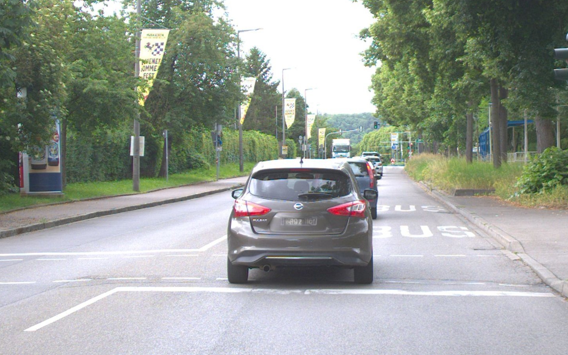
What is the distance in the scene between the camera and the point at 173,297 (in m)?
14.9

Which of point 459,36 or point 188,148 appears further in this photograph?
point 188,148

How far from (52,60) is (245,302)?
27.0 metres

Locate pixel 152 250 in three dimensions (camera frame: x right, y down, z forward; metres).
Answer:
(-2.25, 1.23, 23.04)

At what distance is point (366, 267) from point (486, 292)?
1.42 m

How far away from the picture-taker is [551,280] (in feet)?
56.6

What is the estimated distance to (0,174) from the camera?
40.8m

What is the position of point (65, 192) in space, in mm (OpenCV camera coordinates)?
(-7189, 485, 44529)

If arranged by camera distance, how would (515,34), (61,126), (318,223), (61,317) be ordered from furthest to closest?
(61,126) → (515,34) → (318,223) → (61,317)

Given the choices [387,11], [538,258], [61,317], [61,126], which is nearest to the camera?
[61,317]

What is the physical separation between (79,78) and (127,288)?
2650 cm

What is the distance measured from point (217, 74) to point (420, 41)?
2590 cm

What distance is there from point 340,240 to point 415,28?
29.2 metres

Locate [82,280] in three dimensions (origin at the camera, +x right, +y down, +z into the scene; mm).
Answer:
(-2562, 1303, 17217)

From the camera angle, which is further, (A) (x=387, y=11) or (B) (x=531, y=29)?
(A) (x=387, y=11)

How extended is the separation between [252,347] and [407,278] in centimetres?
644

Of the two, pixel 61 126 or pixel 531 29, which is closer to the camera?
pixel 531 29

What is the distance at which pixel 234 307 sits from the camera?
554 inches

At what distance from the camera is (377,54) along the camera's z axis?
5100 cm

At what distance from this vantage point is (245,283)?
15930mm

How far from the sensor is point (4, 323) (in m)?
12.8

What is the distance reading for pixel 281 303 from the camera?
14473 mm

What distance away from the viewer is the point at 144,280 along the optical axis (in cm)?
1700
